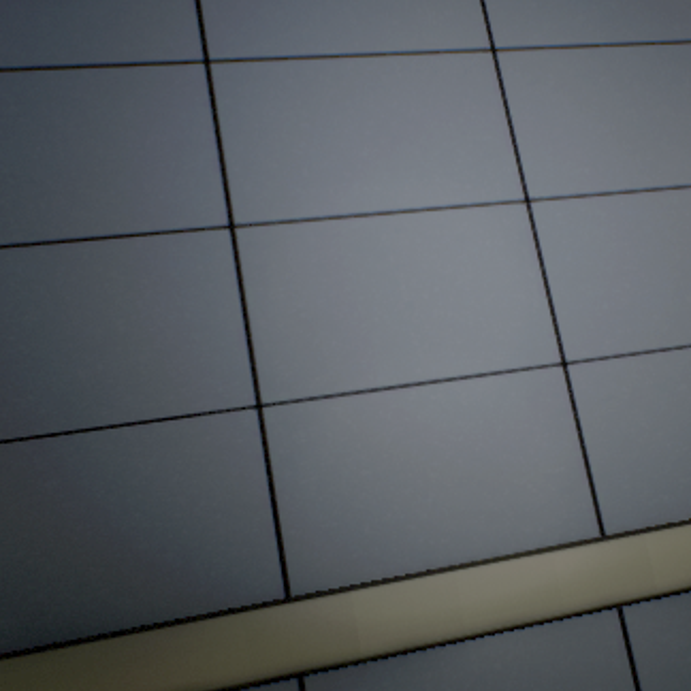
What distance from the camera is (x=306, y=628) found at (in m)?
1.52

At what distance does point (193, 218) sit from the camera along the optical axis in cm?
192

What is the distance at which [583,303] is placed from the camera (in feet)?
6.13

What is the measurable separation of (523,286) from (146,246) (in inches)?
39.0

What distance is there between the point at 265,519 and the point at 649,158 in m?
1.52

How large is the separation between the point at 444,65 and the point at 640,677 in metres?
1.78

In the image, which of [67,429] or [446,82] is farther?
[446,82]

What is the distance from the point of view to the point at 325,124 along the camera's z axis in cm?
203

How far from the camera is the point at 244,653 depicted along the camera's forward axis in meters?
1.50

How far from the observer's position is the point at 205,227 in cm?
191

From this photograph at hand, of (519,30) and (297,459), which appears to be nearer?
(297,459)

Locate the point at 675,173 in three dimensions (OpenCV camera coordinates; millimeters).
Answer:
(991, -508, 2015)

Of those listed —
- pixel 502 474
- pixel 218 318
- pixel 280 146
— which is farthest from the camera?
pixel 280 146

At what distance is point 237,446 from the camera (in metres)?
1.72

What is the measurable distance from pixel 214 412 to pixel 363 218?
2.16 ft

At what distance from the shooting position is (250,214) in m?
1.93

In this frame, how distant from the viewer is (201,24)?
2.12 m

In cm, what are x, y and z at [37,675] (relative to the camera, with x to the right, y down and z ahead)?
(-65, 71, 149)

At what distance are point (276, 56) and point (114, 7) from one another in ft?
1.44

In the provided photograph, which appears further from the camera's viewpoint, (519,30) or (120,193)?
(519,30)

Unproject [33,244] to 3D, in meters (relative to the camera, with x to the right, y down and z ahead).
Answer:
(-0.75, -0.23, 1.89)

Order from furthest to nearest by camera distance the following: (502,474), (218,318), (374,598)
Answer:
1. (218,318)
2. (502,474)
3. (374,598)

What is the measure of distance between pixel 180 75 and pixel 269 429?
1005mm
